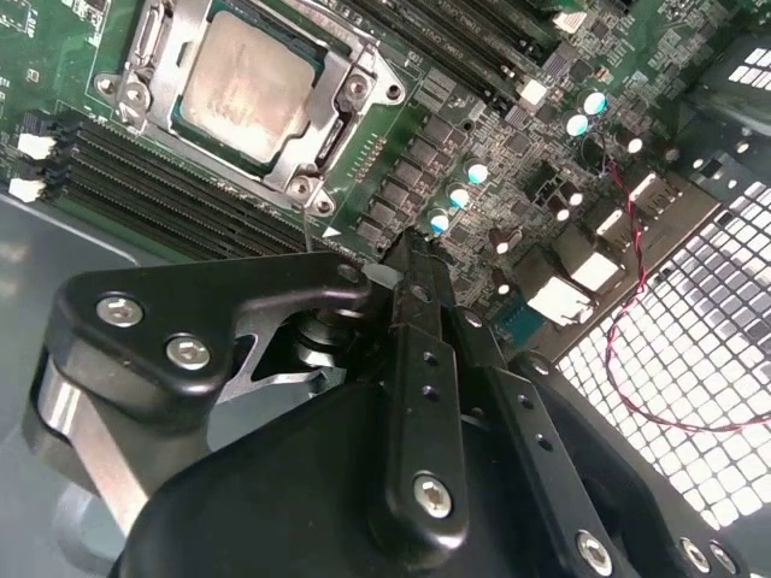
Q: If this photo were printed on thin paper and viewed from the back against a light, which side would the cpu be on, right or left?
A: right
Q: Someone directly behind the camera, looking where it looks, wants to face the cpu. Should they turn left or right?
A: left
